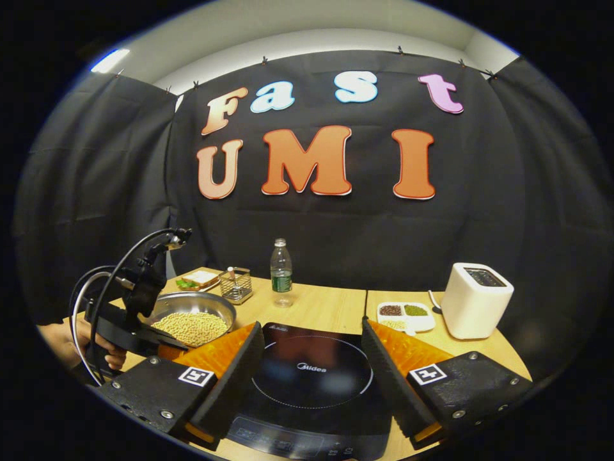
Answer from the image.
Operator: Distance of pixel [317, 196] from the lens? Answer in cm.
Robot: 68.8 centimeters, roughly.
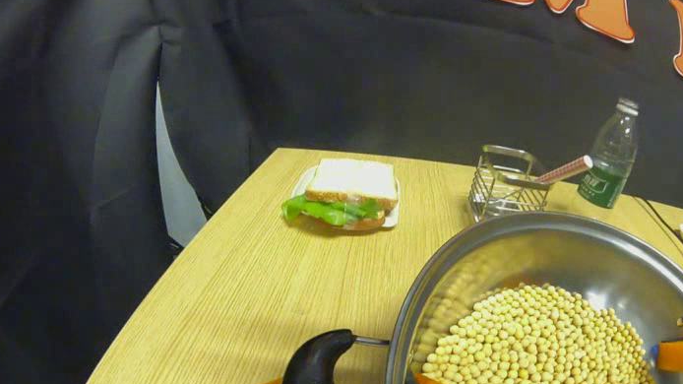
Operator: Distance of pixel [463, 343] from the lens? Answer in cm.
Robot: 17.4 centimeters, roughly.
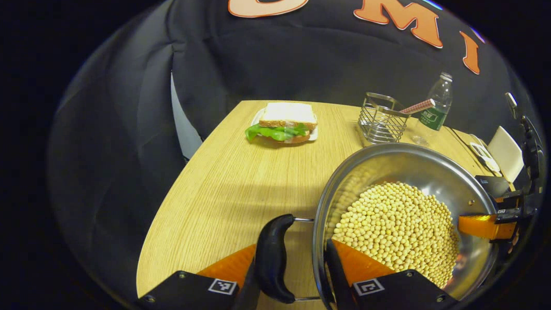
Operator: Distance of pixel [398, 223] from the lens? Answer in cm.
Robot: 14.5 centimeters, roughly.
